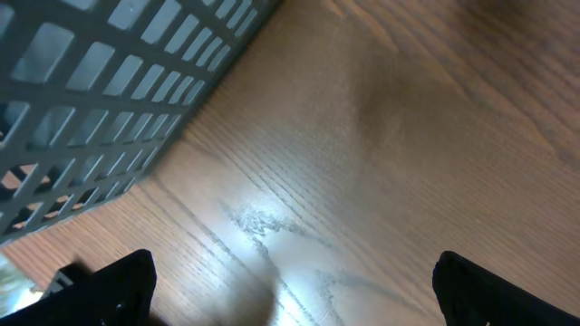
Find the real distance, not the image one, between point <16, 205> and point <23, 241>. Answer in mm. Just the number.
275

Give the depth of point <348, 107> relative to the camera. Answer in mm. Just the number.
279

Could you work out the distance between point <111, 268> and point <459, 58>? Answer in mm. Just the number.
293

